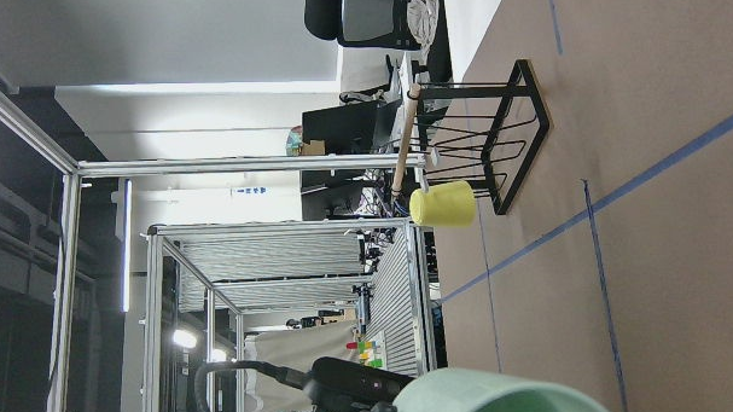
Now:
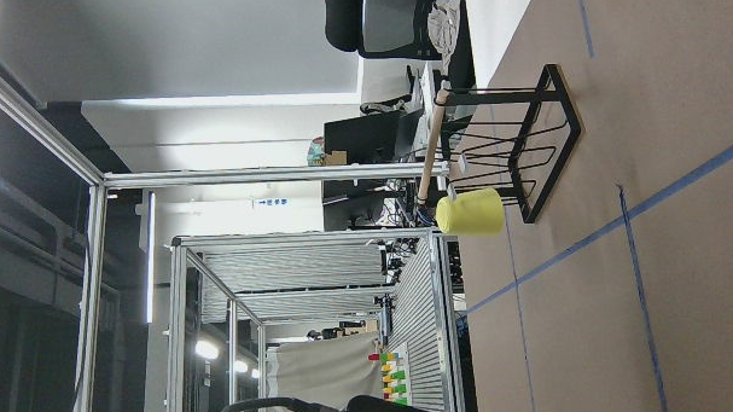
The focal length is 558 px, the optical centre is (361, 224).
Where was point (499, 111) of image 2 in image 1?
[473, 105]
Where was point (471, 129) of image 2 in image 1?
[445, 122]
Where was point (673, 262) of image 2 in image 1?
[632, 255]
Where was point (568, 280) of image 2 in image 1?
[536, 271]
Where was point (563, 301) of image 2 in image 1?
[531, 291]
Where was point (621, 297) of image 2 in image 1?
[584, 288]
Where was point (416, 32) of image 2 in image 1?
[395, 21]
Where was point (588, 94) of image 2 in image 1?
[557, 91]
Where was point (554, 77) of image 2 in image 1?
[525, 73]
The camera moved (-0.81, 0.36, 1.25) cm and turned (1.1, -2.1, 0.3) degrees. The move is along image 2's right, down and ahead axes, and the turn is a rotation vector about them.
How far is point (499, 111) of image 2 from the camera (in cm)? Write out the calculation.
Same point in image 1: (473, 105)
Lens distortion: small
Without the rotation = (473, 105) rotated by (-1.1, 2.1, -0.3) degrees = (493, 115)
Parallax in x = 493 - 499 = -6 px, too small to triangulate
Depth by eye ≈ 105.9 cm
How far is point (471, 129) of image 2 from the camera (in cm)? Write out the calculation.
Same point in image 1: (445, 122)
Lens distortion: small
Without the rotation = (445, 122) rotated by (-1.1, 2.1, -0.3) degrees = (465, 132)
Parallax in x = 465 - 471 = -6 px, too small to triangulate
Depth by eye ≈ 126.9 cm
